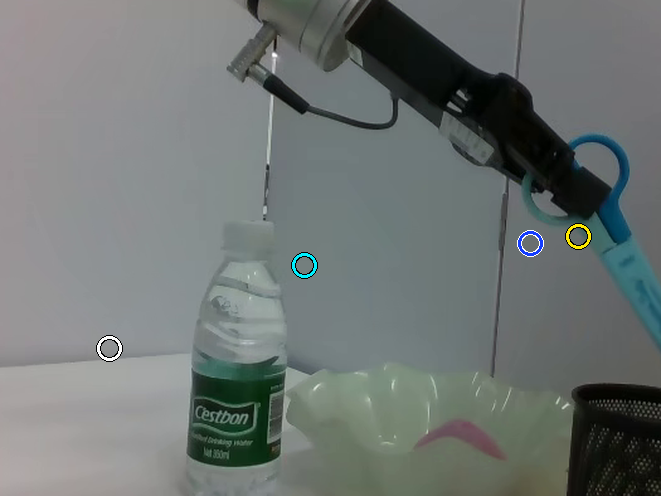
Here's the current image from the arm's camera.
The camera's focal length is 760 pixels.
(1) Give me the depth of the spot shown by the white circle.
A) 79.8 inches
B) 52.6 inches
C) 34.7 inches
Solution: C) 34.7 inches
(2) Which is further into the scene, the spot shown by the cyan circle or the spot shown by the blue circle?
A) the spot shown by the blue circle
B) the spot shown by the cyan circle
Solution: B) the spot shown by the cyan circle
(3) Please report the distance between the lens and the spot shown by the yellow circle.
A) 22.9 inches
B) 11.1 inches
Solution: A) 22.9 inches
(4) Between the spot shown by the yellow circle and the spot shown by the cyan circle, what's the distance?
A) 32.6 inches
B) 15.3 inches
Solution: B) 15.3 inches
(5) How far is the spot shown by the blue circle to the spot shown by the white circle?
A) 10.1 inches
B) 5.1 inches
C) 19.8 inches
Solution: C) 19.8 inches
